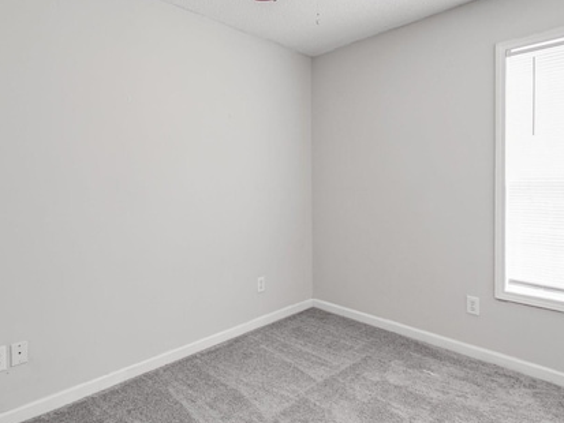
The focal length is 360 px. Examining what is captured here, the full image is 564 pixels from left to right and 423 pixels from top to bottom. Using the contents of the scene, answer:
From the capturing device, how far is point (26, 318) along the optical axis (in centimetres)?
200

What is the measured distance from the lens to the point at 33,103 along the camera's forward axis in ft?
6.37

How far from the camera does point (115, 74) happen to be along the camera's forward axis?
2.22 meters

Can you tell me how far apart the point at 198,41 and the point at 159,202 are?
1.22 meters

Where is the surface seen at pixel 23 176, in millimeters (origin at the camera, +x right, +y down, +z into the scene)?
(-1359, -192, 1939)

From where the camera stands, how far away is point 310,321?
10.8 ft

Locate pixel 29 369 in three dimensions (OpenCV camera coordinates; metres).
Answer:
(-1.34, 0.83, 2.02)

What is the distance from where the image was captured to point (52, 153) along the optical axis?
202 centimetres

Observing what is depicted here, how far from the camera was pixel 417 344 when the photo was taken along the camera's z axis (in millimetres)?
2806

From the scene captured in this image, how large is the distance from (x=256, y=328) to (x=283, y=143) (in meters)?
1.64

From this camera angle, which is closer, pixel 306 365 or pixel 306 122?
pixel 306 365

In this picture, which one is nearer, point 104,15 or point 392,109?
point 104,15

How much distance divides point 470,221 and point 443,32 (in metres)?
1.40

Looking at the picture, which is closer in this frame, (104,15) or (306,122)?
(104,15)

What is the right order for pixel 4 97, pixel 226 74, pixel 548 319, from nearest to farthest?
pixel 4 97, pixel 548 319, pixel 226 74

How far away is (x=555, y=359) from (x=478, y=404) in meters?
0.62

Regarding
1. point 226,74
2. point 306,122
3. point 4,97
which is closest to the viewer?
point 4,97

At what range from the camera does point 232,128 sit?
9.47 ft

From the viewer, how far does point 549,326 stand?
2238mm

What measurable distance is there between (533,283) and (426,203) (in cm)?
85

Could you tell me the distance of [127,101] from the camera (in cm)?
228

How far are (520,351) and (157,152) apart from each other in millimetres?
2729

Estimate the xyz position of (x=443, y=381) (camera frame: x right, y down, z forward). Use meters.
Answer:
(1.01, 1.05, 2.30)
